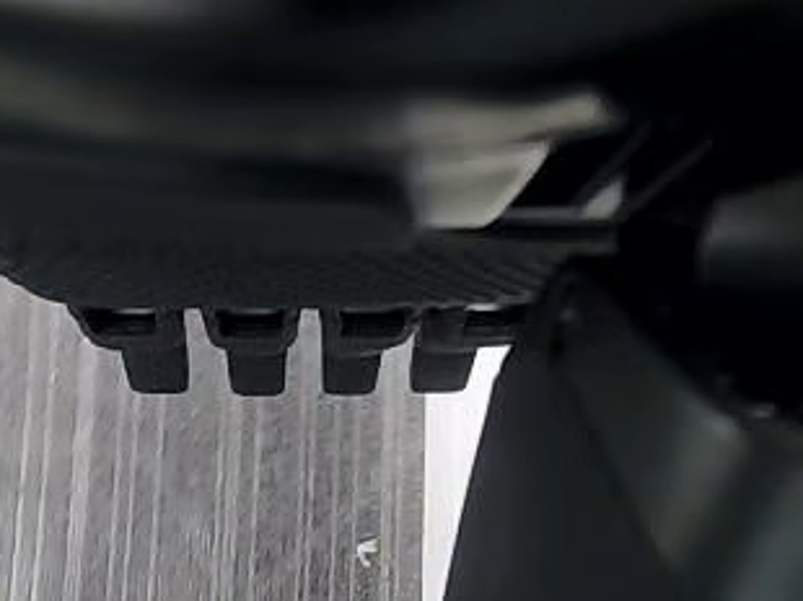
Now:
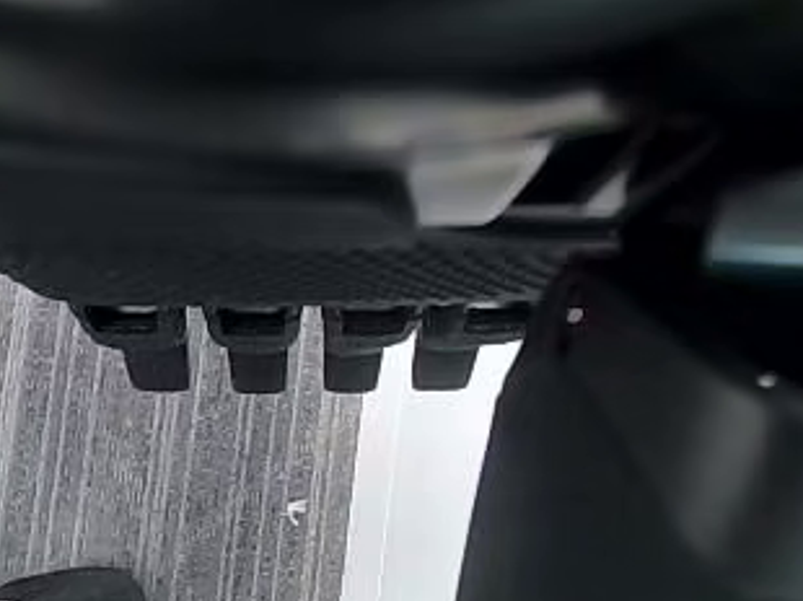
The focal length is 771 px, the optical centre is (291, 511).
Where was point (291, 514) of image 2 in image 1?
[362, 555]
